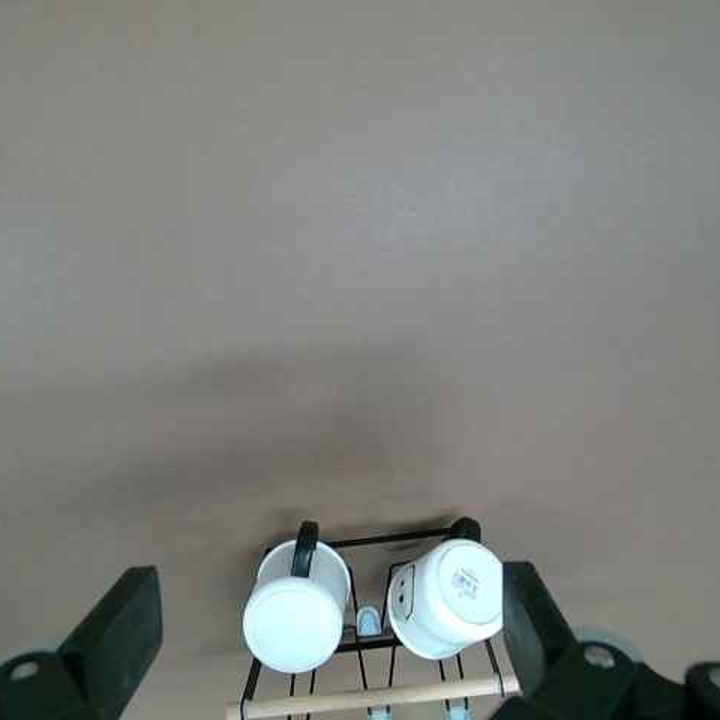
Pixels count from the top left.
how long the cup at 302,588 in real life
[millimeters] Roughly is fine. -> 114
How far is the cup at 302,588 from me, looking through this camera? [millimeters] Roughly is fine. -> 498
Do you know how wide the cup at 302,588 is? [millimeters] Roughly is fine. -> 78
